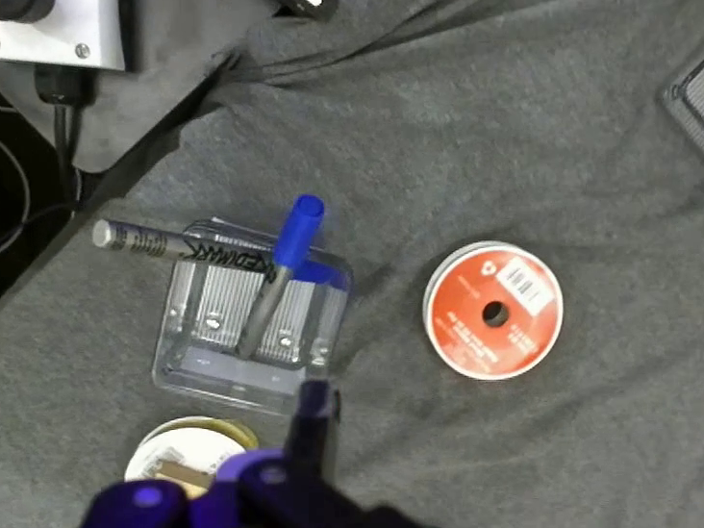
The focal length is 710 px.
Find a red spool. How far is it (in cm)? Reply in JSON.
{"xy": [492, 343], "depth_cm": 52.6}
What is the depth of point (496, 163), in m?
0.51
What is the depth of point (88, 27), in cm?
40.2
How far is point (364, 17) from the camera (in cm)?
45.9
